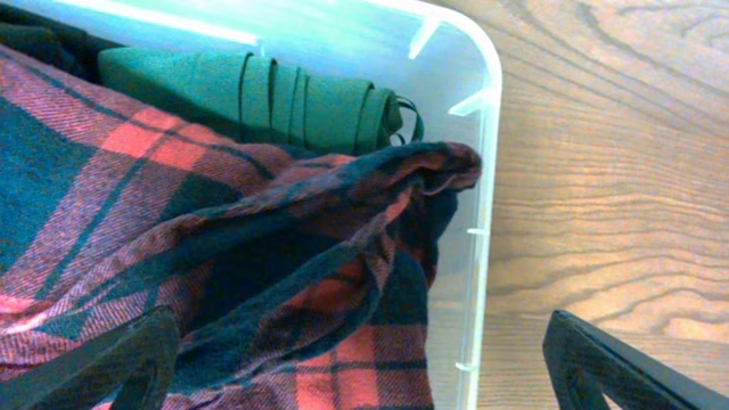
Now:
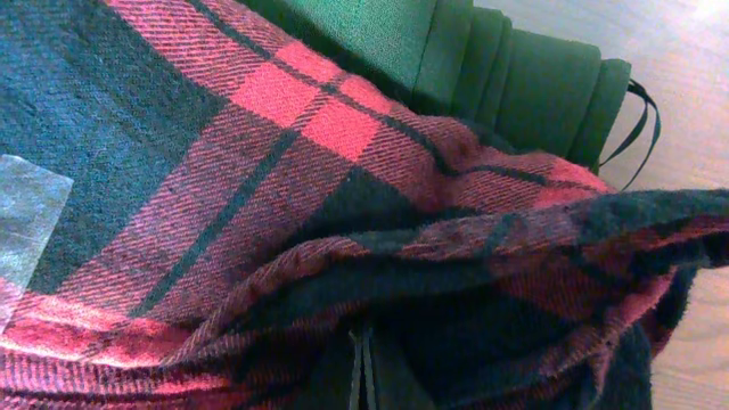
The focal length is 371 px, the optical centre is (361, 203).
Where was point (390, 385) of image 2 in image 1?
on the gripper
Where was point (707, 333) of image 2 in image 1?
[549, 280]
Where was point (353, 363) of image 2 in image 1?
on the gripper
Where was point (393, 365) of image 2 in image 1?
on the gripper
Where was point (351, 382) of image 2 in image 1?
on the gripper
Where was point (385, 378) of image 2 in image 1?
on the gripper
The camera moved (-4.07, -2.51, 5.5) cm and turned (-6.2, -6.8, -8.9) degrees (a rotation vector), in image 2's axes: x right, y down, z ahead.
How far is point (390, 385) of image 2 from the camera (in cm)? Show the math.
In image 1: it moves with the camera, so can't triangulate
Depth by eye ≈ 5.9 cm
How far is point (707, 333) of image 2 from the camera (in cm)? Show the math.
In image 1: (549, 280)
Lens distortion: small
Without the rotation = (549, 280) rotated by (6.2, 6.8, 8.9) degrees = (591, 276)
Disparity in x = 591 − 707 = -116 px
Pixels from centre = 591 − 361 = 230 px
Depth = (focal length × move right − pixels from centre × move ahead) ÷ disparity = (371 × (-4.07) − 230 × 5.5) ÷ (-116) = (-1509.97 − 1265) ÷ (-116) = -2774.97 ÷ (-116) = 23.9 cm
